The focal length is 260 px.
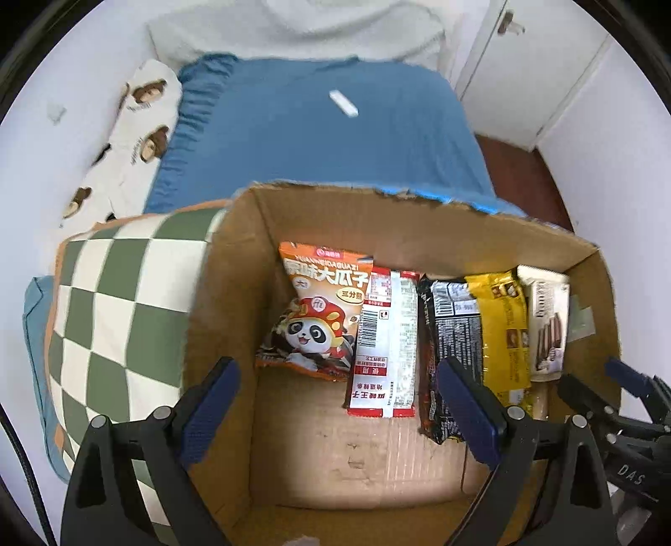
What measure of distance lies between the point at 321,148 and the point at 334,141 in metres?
0.053

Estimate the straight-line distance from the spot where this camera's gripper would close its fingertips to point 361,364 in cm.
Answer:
8.6

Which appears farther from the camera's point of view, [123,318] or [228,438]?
[123,318]

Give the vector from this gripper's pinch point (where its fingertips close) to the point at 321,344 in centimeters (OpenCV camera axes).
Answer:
(-1.2, 1.2, 6.9)

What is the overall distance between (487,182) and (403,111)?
1.337 ft

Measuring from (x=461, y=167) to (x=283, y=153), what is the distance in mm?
592

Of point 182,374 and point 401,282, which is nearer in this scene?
point 182,374

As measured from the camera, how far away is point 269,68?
838 mm

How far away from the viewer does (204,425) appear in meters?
0.073

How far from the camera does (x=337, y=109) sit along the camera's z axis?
2.584ft

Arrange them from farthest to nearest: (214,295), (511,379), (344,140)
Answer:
1. (344,140)
2. (511,379)
3. (214,295)

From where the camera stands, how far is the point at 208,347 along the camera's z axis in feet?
0.442

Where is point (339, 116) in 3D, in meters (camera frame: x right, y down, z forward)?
(0.005, -0.601, 0.778)

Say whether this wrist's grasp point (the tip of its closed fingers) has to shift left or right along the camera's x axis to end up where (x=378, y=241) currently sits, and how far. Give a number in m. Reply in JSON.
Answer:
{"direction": "right", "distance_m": 0.033}

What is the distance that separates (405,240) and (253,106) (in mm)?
941

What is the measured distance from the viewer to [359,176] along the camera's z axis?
712 millimetres

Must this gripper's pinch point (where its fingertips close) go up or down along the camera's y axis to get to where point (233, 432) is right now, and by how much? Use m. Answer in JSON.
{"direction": "down", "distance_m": 0.073}

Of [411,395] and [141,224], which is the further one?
[141,224]

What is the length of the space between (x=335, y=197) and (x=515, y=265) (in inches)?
7.42

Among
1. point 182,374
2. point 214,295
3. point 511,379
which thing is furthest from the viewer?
point 511,379

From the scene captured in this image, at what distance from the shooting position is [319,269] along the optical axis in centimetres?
21.4

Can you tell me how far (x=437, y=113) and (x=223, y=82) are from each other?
0.935 metres

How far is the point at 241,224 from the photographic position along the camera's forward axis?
15.9cm

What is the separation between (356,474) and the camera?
183 millimetres

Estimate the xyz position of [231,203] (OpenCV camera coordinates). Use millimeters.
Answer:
(-66, -51, 146)

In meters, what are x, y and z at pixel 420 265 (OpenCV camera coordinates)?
(0.077, -0.018, 0.232)

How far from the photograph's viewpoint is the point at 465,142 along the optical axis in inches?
30.43
